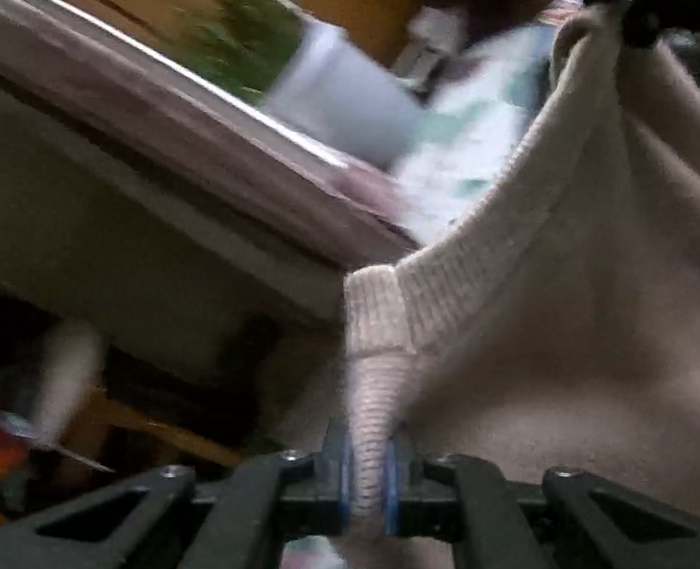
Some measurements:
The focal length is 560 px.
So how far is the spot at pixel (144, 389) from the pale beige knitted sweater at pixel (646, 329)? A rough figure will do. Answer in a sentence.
A string stretched from the spot at pixel (144, 389) to the pale beige knitted sweater at pixel (646, 329) would measure 53 inches.
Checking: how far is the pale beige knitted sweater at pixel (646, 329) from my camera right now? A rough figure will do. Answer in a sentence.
The distance from the camera to the pale beige knitted sweater at pixel (646, 329) is 7 inches.
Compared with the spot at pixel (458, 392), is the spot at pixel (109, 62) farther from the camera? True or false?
True.
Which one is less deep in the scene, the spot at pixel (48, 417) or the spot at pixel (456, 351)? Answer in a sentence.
When the spot at pixel (48, 417) and the spot at pixel (456, 351) are compared by distance to the camera, the closer is the spot at pixel (456, 351).
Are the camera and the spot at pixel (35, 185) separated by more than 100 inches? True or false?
False.
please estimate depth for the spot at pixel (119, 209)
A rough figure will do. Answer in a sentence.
In this image, the depth of the spot at pixel (119, 209) is roughly 52 inches.
